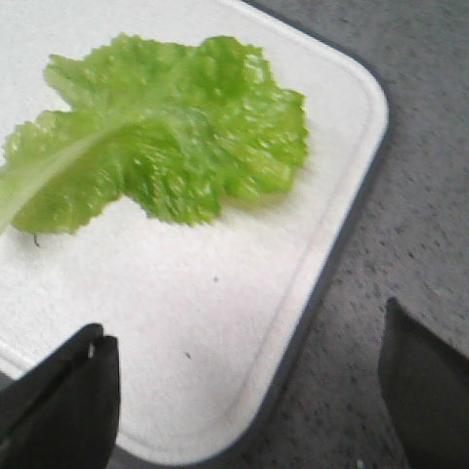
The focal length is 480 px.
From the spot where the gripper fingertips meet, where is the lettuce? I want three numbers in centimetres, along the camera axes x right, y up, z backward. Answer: (-3.2, 7.6, -10.5)
